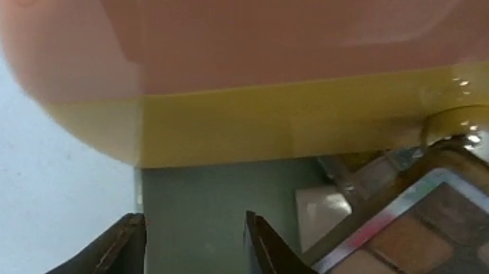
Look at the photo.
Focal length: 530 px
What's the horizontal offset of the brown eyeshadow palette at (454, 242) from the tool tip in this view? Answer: right 2.8 in
